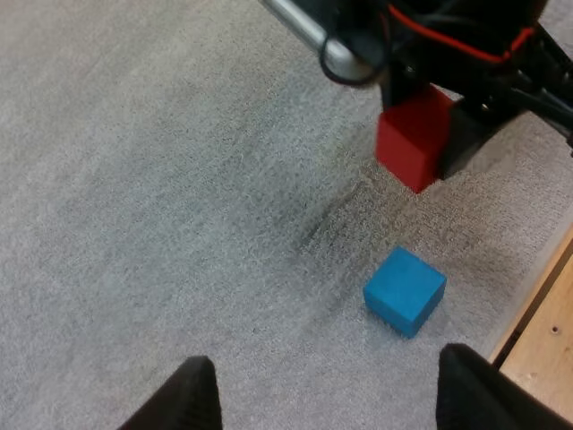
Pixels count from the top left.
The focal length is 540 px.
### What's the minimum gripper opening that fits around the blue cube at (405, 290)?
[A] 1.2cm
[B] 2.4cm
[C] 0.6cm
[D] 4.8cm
D

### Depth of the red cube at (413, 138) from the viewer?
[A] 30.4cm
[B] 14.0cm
A

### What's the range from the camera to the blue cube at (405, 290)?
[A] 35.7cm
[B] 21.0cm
A

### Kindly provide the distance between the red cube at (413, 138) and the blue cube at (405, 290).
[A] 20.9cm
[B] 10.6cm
B

